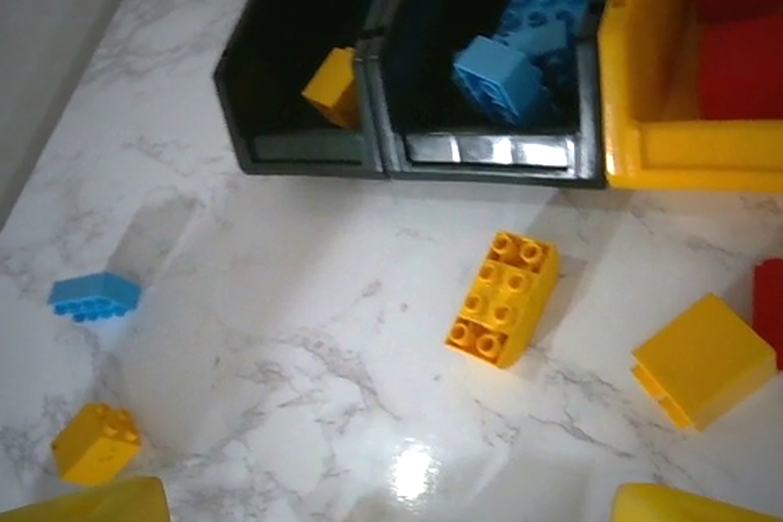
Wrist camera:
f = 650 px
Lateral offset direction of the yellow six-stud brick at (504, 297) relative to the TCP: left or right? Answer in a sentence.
For alignment with the yellow six-stud brick at (504, 297), the direction of travel is right.
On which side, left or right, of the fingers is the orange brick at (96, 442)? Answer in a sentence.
Relative to the gripper, the orange brick at (96, 442) is on the left.
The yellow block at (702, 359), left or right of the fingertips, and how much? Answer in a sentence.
With respect to the gripper tips, the lateral displacement of the yellow block at (702, 359) is 11.5 cm right.
